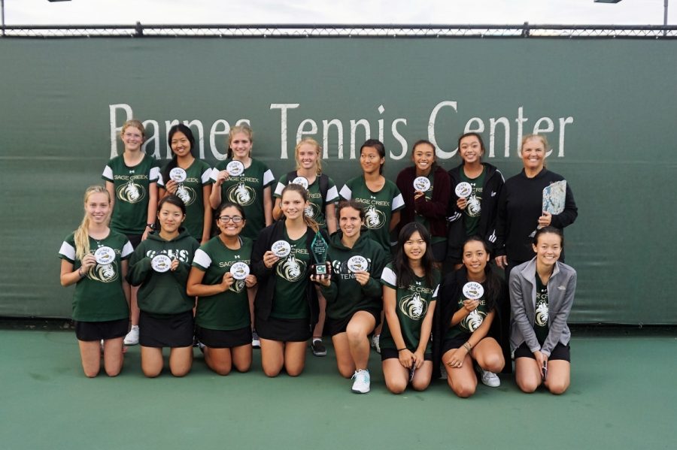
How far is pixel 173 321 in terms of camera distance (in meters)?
3.89

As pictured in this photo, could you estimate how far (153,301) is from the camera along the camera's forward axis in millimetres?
3865

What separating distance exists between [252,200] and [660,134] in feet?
11.4

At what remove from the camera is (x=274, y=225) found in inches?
159

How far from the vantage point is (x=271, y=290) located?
3918mm

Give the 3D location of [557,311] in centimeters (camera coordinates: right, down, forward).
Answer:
(143, 56, 374)

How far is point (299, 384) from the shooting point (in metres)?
3.70

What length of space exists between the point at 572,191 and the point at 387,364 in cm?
243

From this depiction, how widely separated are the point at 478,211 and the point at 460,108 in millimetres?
1007

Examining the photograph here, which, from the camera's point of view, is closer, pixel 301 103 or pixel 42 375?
pixel 42 375

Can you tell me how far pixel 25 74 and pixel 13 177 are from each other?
902mm

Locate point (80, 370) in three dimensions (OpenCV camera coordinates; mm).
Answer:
(-1762, 998, 3920)

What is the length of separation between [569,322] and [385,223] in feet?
6.15

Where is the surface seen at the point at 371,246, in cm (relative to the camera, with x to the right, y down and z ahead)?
(23, 15, 396)

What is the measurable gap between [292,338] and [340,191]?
52.7 inches

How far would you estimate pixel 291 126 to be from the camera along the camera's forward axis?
495 centimetres

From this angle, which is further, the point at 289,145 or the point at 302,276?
the point at 289,145

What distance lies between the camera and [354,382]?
362 cm

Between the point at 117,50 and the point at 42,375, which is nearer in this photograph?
the point at 42,375

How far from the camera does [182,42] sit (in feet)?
16.2

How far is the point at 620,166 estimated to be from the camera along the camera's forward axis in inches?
192
